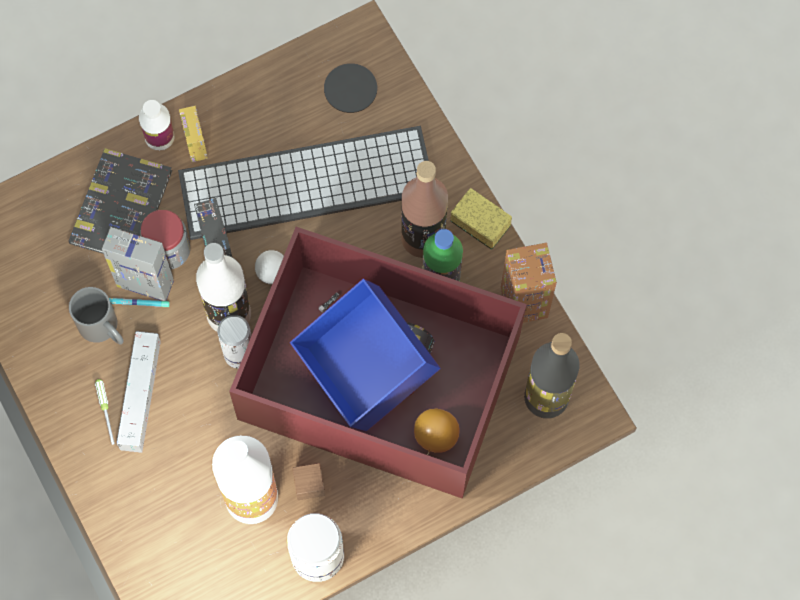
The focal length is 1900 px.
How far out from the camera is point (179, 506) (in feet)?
10.294

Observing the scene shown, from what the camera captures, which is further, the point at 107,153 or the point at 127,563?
the point at 107,153

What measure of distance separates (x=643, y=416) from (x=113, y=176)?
1295mm

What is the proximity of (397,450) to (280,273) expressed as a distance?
35.2 centimetres

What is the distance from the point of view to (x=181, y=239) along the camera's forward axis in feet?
10.485

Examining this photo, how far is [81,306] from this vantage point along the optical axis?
3.219 metres

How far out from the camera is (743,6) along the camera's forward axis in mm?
4297

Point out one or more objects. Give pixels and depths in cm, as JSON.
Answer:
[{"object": "bin", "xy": [364, 355], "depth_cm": 313.8}, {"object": "mug", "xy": [94, 315], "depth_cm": 324.1}]

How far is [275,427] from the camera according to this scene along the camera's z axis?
123.67 inches

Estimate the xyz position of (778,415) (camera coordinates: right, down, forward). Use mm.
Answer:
(794, 242, 3984)

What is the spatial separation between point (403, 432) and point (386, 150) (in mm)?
508

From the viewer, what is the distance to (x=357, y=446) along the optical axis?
3065 millimetres

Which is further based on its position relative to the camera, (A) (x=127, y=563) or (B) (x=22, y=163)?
(B) (x=22, y=163)

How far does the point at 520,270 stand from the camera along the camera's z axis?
3082 mm

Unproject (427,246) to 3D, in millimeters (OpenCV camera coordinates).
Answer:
(45, -88, 3134)

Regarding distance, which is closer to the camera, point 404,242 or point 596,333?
point 404,242

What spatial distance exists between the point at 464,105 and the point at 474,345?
3.637 feet

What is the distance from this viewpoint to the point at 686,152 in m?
4.179
